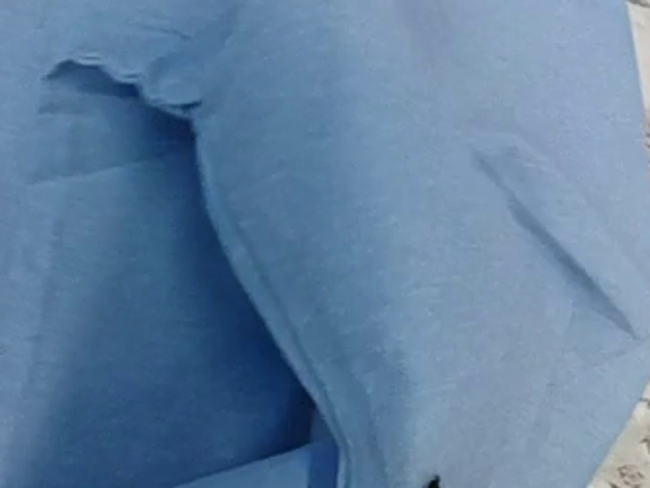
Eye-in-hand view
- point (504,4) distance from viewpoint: 21.0 cm
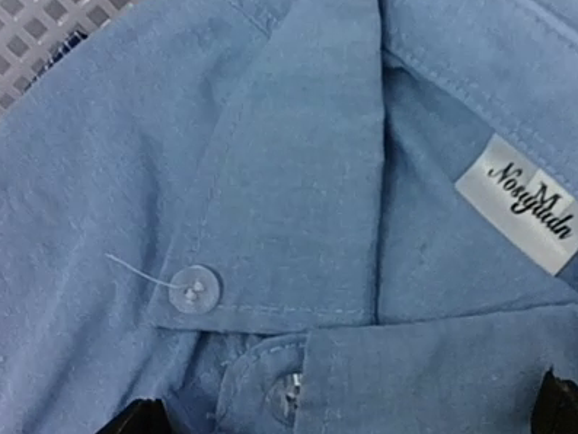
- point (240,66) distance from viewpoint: 13.8 cm
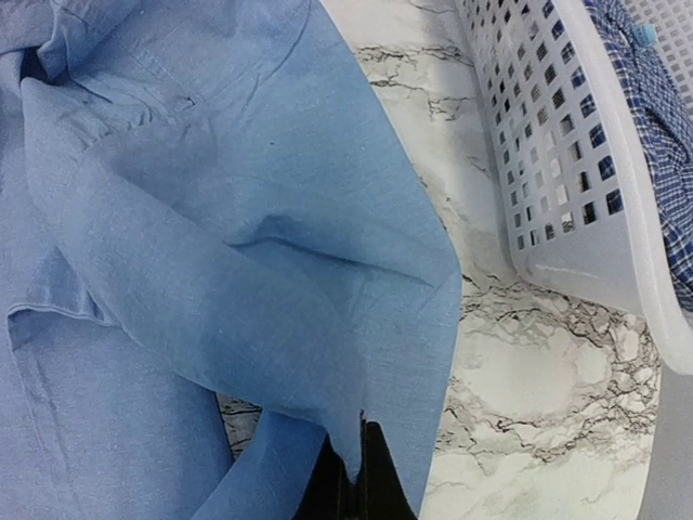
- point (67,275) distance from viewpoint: 11.8 cm
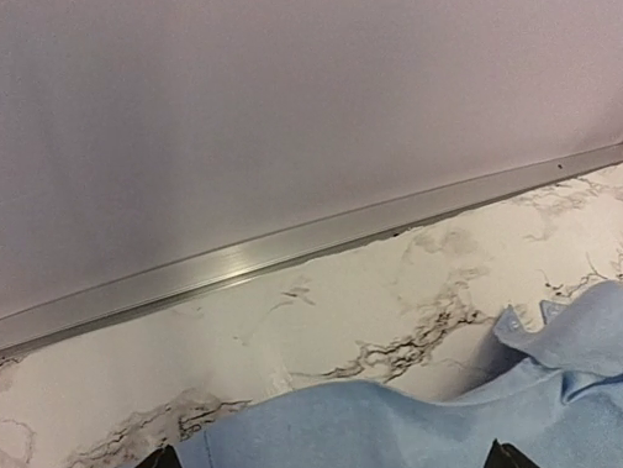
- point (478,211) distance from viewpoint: 27.8 cm
